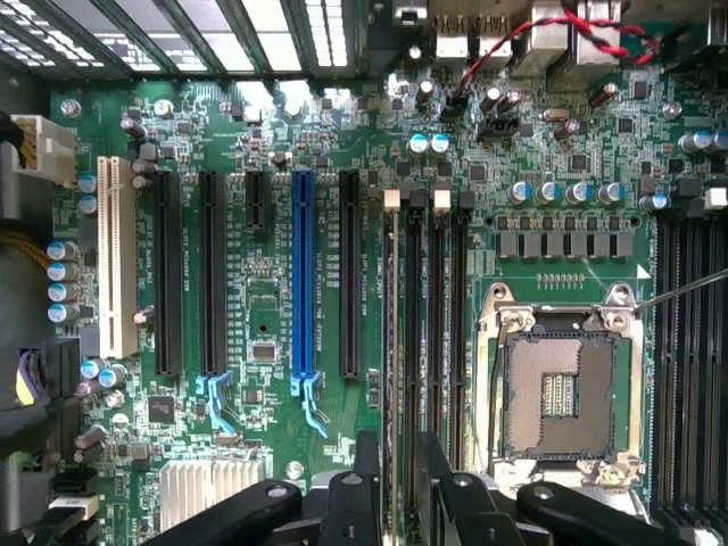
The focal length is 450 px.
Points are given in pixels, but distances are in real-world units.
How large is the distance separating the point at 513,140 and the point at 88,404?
0.231m

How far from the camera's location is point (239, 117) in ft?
0.662

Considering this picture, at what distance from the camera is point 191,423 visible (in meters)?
0.207

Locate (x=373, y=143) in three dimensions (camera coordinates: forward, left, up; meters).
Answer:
(0.203, -0.005, 0.061)

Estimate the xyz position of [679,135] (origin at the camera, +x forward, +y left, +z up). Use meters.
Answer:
(0.203, -0.145, 0.065)

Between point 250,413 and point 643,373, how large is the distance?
0.183m

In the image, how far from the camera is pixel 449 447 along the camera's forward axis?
20.5cm

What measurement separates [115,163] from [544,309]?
0.198 metres

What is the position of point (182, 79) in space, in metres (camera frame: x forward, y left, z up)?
(0.202, 0.082, 0.091)

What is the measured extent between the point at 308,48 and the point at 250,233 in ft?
0.268

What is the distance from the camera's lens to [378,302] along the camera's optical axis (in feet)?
0.673

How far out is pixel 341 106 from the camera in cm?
20.3

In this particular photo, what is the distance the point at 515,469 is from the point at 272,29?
0.690 feet

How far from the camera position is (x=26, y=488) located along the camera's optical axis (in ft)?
0.652

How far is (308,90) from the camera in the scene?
0.202 meters

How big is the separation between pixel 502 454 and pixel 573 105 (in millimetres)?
163

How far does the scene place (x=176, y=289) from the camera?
0.202m

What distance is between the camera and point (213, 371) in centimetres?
19.7
